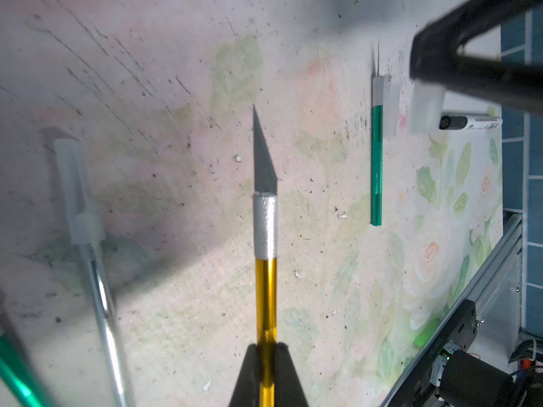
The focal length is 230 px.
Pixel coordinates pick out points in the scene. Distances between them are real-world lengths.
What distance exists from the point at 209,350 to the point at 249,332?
0.027 metres

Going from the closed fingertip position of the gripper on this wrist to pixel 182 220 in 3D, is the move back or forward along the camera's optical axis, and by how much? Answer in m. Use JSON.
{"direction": "forward", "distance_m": 0.029}

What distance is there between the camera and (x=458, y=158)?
0.273 metres

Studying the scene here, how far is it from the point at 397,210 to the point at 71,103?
0.244 meters

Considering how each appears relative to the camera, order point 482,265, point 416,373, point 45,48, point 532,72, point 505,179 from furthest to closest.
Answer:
1. point 505,179
2. point 482,265
3. point 416,373
4. point 45,48
5. point 532,72

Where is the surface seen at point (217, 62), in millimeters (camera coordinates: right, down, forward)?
(-29, -69, 123)

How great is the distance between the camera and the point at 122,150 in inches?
4.11

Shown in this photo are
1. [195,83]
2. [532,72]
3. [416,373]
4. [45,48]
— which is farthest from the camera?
[416,373]

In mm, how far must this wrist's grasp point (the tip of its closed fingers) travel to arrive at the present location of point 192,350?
63

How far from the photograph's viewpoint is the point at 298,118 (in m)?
0.153

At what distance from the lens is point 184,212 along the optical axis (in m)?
0.121

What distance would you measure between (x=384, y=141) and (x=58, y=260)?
8.95 inches

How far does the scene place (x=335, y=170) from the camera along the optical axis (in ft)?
0.573

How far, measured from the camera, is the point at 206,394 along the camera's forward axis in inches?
5.37

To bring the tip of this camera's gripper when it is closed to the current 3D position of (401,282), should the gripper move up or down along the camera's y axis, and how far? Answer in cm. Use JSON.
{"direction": "down", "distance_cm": 2.3}

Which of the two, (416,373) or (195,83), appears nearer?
(195,83)

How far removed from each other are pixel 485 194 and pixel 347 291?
0.277m

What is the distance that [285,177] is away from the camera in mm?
152

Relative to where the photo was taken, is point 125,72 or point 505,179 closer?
point 125,72

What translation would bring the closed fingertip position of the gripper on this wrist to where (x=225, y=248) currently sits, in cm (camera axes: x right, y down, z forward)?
(-2.6, -3.0, 4.2)

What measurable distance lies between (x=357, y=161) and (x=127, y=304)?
0.178m

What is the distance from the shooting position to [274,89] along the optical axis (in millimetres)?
142

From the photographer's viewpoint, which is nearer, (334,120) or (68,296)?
(68,296)

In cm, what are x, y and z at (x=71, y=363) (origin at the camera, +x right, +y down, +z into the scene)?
(-9.2, 6.9, 9.9)

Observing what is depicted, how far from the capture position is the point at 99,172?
10.1 centimetres

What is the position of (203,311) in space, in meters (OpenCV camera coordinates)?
(-0.040, 0.060, 0.131)

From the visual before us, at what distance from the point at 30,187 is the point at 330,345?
21.5 cm
